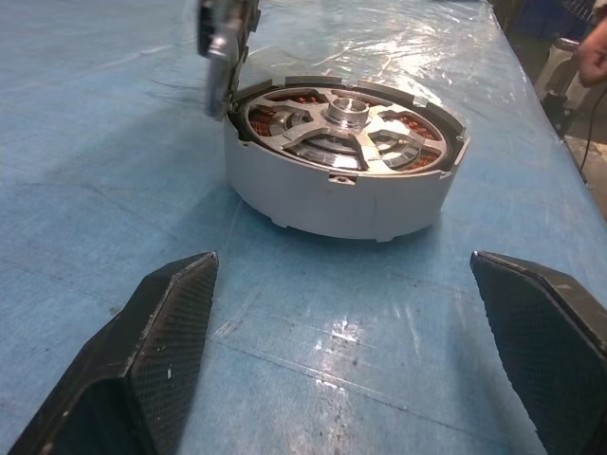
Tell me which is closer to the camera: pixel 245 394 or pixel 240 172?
pixel 245 394

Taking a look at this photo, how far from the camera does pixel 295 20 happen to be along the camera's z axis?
1.360 ft

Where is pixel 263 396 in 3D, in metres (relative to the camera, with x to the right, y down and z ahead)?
(-0.009, 0.039, 0.087)

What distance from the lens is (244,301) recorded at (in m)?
0.108

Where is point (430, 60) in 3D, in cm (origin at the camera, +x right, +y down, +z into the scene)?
(11.8, -15.9, 34.7)

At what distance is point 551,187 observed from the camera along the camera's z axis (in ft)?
0.597

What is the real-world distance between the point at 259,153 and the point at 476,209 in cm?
9.8

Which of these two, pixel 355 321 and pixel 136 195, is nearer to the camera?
pixel 355 321

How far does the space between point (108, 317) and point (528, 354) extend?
101 mm

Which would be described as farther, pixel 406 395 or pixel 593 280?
pixel 593 280

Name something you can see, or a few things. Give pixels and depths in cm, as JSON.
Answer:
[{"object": "motor housing", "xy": [322, 203], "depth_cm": 11.4}]

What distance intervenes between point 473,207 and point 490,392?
87 mm

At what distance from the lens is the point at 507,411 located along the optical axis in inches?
3.54

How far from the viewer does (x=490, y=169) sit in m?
0.190

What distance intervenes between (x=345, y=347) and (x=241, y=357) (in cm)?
2.8

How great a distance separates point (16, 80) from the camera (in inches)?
8.35

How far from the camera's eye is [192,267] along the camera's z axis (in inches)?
3.53

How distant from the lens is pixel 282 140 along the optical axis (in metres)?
0.122
